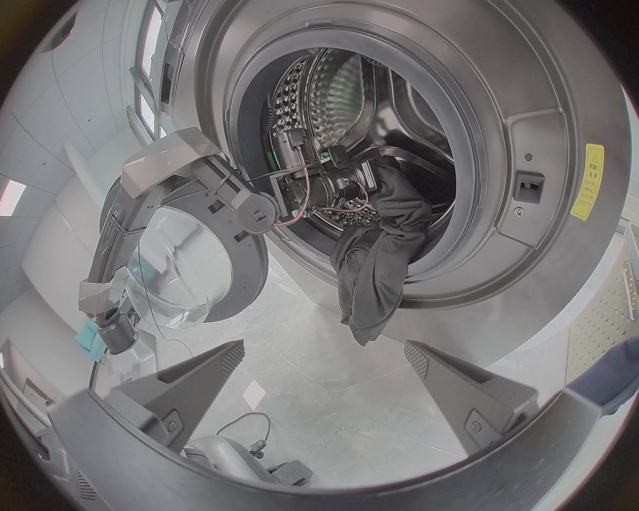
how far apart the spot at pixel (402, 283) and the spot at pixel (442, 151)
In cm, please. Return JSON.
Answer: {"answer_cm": 31.4}
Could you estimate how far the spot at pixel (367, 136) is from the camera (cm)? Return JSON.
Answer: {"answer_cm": 36.1}
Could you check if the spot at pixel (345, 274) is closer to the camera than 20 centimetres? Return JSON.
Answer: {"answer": false}
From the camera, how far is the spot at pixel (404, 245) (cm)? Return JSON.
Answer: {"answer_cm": 22.5}
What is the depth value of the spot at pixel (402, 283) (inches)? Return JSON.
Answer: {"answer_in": 9.2}
